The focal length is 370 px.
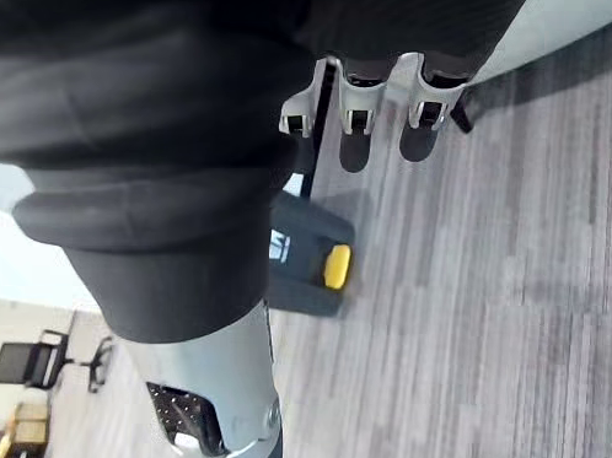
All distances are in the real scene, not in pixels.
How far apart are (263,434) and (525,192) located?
31.20 inches

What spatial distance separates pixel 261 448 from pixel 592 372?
2.227 feet

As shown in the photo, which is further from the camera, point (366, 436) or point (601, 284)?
point (366, 436)

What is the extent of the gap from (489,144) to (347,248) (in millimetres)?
463

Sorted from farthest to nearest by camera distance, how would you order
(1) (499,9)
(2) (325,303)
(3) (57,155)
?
(2) (325,303) > (1) (499,9) > (3) (57,155)

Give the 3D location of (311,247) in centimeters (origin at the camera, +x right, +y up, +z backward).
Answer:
(1.5, -5.2, -105.1)

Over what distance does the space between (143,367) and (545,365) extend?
28.46 inches

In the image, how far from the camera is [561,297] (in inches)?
24.72

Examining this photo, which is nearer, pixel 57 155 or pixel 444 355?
pixel 57 155

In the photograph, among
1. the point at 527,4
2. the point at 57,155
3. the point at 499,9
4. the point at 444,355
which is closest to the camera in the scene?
the point at 57,155

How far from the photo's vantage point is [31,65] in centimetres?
4.5

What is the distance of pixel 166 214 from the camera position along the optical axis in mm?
52

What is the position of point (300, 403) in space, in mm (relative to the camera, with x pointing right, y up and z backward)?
(-17, -521, -1092)

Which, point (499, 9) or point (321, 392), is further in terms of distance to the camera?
point (321, 392)

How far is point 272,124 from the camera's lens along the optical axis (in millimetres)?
58

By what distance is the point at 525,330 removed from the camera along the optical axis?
65.7 centimetres

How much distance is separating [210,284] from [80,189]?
0.023m

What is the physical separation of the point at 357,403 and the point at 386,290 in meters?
0.290

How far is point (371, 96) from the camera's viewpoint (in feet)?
0.503

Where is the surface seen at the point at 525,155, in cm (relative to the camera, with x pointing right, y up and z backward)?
(43.7, 14.7, -75.6)

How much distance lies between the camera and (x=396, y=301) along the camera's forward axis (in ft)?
2.999

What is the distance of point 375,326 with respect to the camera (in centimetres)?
94.4

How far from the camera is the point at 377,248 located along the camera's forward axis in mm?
1023
